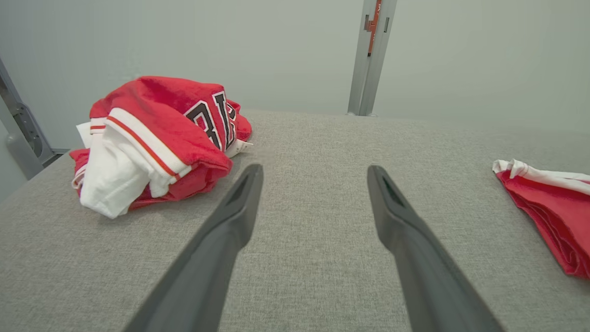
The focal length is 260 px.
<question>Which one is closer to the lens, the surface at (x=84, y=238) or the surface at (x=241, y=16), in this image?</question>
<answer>The surface at (x=84, y=238) is the nearer one.</answer>
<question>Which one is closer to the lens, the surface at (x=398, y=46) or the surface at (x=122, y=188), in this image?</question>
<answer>The surface at (x=122, y=188) is the nearer one.</answer>
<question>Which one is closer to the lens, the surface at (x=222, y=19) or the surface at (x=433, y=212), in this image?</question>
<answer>The surface at (x=433, y=212) is the nearer one.</answer>
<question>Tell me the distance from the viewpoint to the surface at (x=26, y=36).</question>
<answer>Approximately 63.0cm.</answer>
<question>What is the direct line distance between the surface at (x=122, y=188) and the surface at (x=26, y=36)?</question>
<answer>Roughly 77.5cm in a straight line.</answer>
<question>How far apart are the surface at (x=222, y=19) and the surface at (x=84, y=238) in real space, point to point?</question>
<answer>roughly 57.8cm</answer>
